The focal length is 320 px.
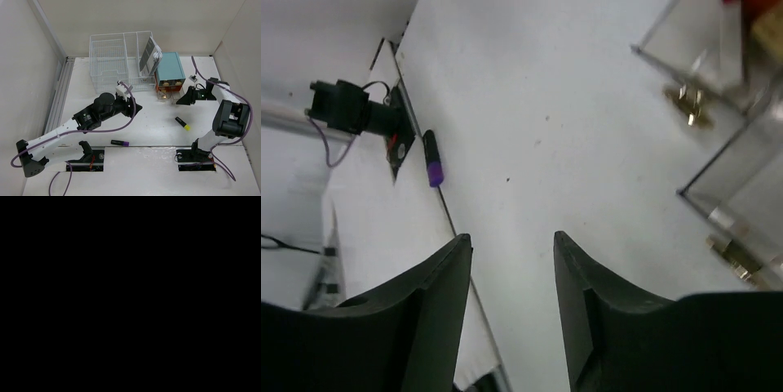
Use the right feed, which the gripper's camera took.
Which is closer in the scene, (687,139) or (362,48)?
(687,139)

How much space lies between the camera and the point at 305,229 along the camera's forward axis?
1.122 metres

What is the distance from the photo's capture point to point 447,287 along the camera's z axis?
0.347ft

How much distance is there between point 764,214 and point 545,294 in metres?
0.190

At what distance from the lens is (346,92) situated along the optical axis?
54.8 centimetres

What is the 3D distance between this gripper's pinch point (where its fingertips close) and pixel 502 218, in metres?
0.220

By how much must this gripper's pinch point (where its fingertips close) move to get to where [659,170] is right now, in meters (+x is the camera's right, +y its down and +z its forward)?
(0.107, -0.040, 0.092)

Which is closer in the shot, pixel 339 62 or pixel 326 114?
pixel 326 114

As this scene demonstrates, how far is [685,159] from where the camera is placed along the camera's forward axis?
229 millimetres

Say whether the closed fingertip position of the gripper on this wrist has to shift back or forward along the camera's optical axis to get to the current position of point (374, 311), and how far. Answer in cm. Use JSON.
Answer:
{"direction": "back", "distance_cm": 8.6}

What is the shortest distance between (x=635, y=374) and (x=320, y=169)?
1.164m

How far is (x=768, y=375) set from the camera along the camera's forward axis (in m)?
0.029

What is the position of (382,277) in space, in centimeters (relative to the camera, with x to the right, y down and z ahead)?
(-26.7, 15.0, 60.6)

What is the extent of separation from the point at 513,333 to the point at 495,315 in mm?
36

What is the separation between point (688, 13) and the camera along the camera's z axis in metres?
0.238

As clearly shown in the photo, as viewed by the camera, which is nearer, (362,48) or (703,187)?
(703,187)

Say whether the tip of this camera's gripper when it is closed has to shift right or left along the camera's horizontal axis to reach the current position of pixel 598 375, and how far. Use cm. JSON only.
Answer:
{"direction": "right", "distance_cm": 2.1}

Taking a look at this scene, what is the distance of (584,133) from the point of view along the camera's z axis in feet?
0.971

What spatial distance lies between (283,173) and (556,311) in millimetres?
1019

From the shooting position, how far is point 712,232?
8.28 inches

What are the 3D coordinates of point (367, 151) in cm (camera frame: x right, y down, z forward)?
(-36.9, -11.1, 75.7)

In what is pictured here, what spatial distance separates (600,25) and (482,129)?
0.189 metres

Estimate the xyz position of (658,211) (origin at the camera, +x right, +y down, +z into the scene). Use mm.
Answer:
(100, 10, 239)

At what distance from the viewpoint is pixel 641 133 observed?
256 millimetres

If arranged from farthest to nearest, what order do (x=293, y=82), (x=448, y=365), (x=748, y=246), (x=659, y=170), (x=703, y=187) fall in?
(x=293, y=82), (x=659, y=170), (x=703, y=187), (x=748, y=246), (x=448, y=365)

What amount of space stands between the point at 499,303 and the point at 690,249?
21.3cm

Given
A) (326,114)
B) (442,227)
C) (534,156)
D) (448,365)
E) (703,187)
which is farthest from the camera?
(326,114)
